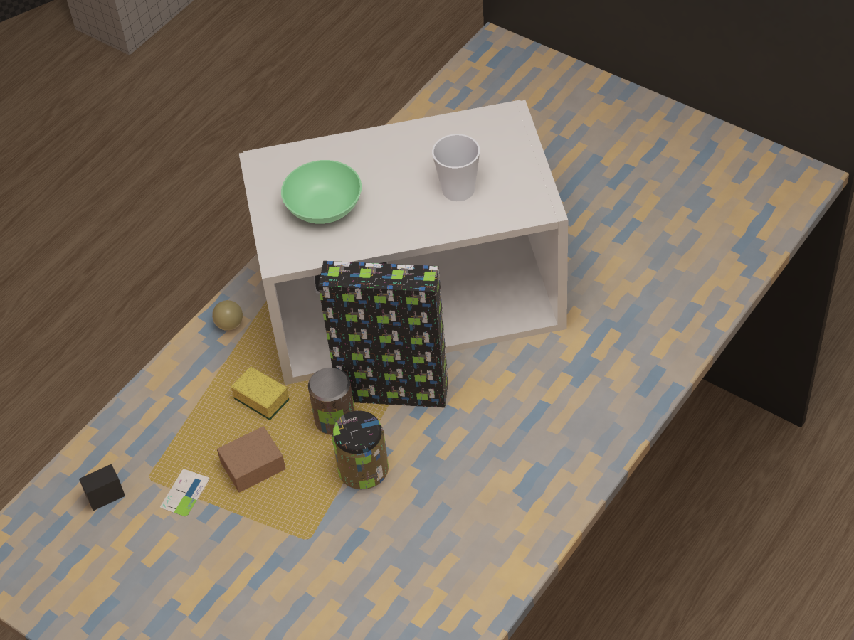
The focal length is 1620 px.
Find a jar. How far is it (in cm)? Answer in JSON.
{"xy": [360, 450], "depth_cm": 271.0}
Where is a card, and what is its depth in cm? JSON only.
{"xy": [184, 493], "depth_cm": 281.8}
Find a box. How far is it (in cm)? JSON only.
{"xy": [386, 331], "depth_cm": 274.4}
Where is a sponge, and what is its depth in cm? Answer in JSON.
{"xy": [260, 392], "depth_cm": 289.8}
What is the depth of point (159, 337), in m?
4.165
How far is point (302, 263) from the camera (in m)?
2.739
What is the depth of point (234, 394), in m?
2.925
